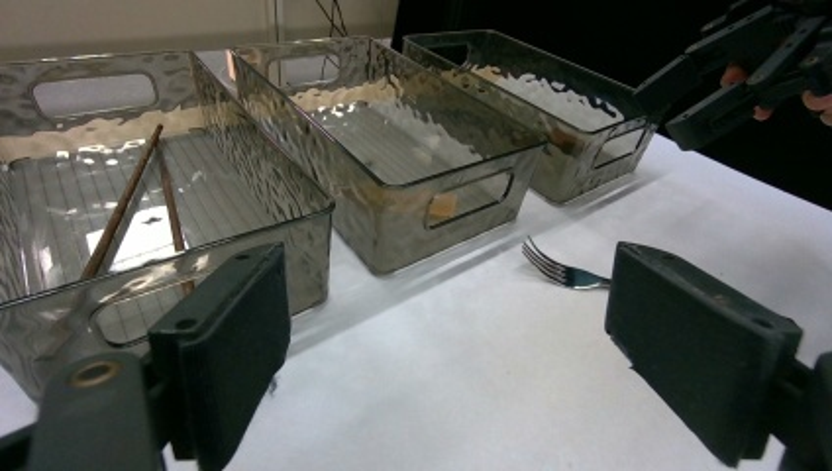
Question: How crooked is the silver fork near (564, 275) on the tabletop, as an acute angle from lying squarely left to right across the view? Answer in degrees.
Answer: 38 deg.

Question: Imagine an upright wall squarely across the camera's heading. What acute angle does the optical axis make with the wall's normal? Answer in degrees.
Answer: 39 deg.

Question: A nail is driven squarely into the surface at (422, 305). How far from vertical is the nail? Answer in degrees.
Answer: 0 deg.

